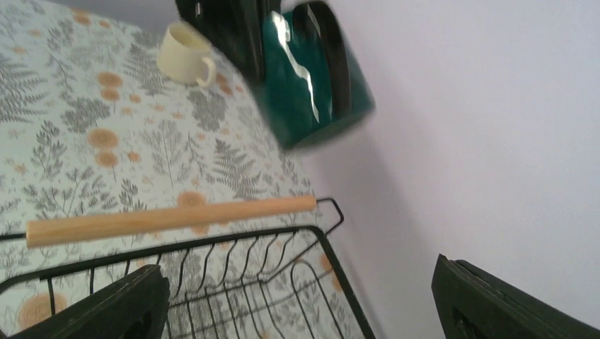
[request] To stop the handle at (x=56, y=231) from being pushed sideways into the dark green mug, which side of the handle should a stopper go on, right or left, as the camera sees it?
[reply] right
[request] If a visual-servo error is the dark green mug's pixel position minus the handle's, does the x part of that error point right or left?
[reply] right
